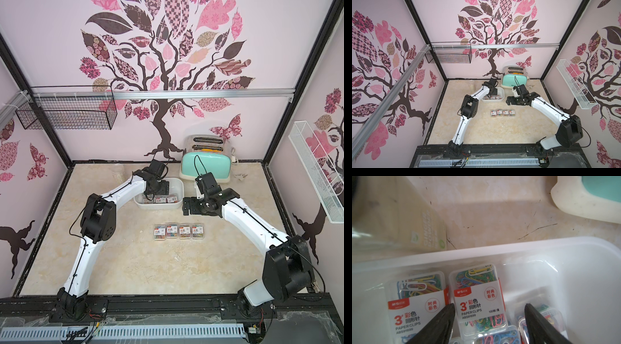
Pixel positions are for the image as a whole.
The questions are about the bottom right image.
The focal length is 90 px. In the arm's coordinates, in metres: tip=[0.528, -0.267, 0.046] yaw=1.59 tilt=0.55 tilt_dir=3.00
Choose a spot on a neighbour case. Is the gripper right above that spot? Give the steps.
Neighbour case: pixel (416, 307)
Spot straight below the gripper: (487, 310)
Gap right in the picture ≈ -0.065 m
Gap up in the picture ≈ 0.007 m
Picture right, in the arm's axes = (cos(yaw), sin(yaw)) = (cos(1.59), sin(1.59)) = (-0.019, 1.000)
Picture up, in the arm's axes = (-sin(yaw), cos(yaw)) = (-1.000, -0.019)
Move = gap right × picture right + gap up × picture up = -0.065 × (-0.019, 1.000) + 0.007 × (-1.000, -0.019) = (-0.006, -0.065) m
New position = tip + move = (0.528, -0.267) + (-0.006, -0.065) = (0.522, -0.332) m
Length of the move = √((-0.006)² + (-0.065)²) = 0.065 m
Lined up (within 0.02 m)? 0.065 ≥ 0.02, so no
